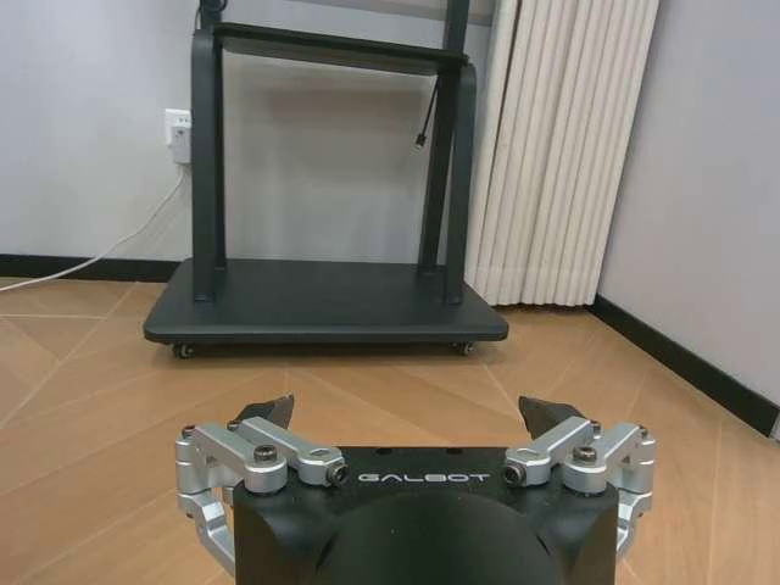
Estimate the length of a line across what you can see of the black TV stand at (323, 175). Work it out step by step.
Actual span ≈ 55.5 cm
Edge pixels: (322, 34), (326, 342)
Span in pixels = √((326 − 322)² + (342 − 34)²) = 308 px
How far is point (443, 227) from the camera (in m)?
1.278
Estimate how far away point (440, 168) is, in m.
1.156
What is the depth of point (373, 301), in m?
1.036
